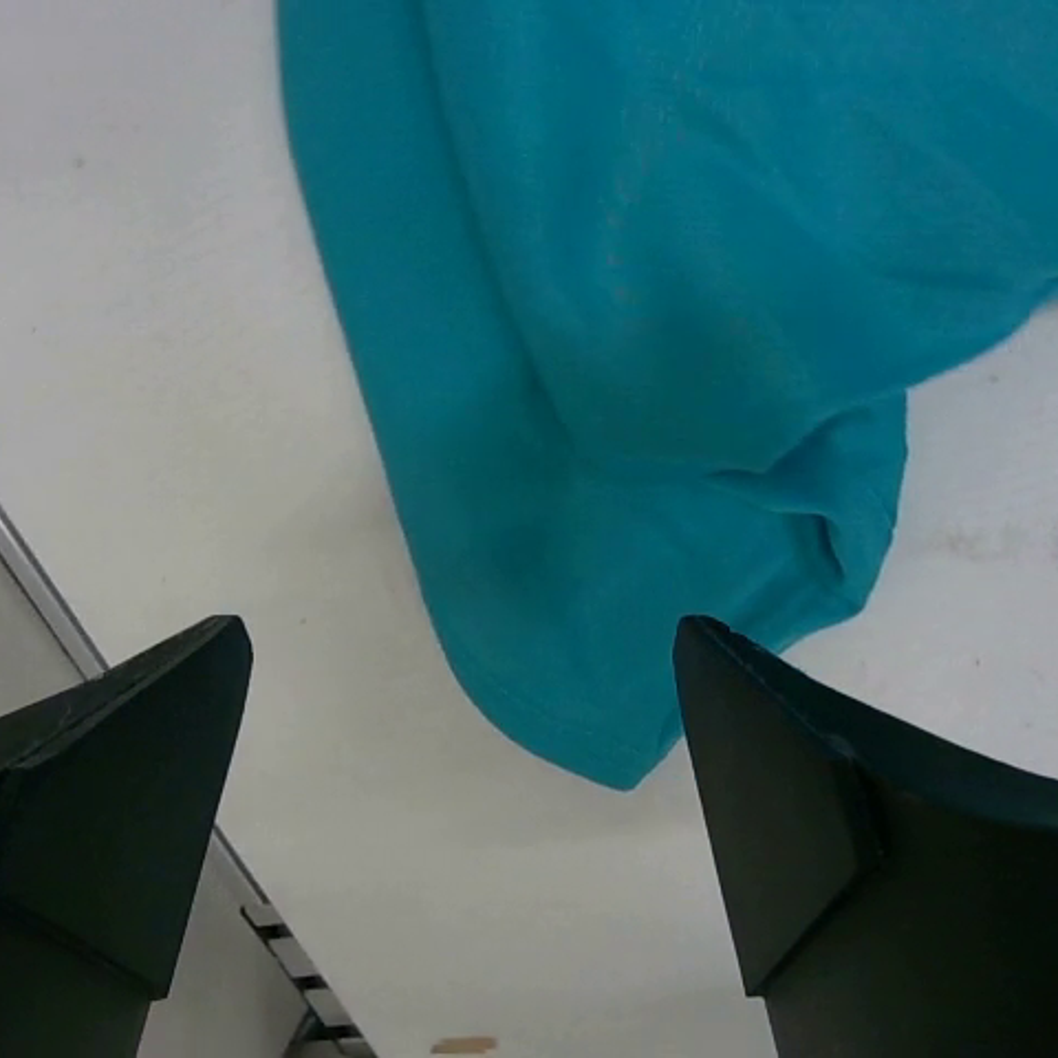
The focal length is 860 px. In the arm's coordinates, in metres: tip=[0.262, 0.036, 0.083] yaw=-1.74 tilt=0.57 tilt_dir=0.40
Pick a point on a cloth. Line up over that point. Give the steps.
Cloth: at (655, 252)
Going straight down, the gripper lands at: (559, 499)
Offset right in the picture ≈ 0.024 m
Offset up in the picture ≈ 0.061 m
Picture right, in the arm's axes = (cos(yaw), sin(yaw)) = (cos(-1.74), sin(-1.74)) = (-0.168, -0.986)
Picture up, in the arm's axes = (-sin(yaw), cos(yaw)) = (0.986, -0.168)
Move = offset right × picture right + offset up × picture up = 0.024 × (-0.168, -0.986) + 0.061 × (0.986, -0.168) = (0.056, -0.034) m
Target = tip + move = (0.262, 0.036) + (0.056, -0.034) = (0.318, 0.002) m
Distance to move = √(0.056² + (-0.034)²) = 0.066 m
Lined up before the move (within 0.02 m)? 0.066 ≥ 0.02, so no
